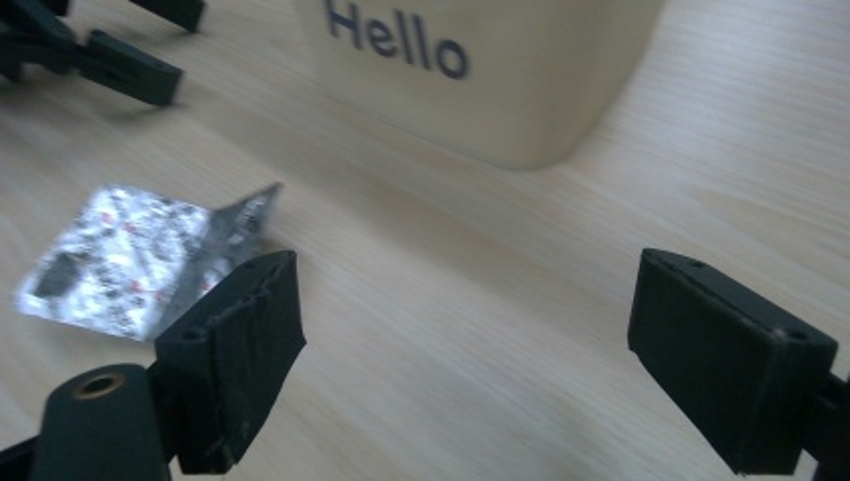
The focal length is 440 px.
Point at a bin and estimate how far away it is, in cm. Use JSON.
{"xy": [482, 69], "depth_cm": 15.5}
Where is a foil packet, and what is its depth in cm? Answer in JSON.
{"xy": [129, 261], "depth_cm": 14.8}
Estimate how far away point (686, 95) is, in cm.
21.1
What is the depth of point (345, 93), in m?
0.22
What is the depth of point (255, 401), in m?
0.07
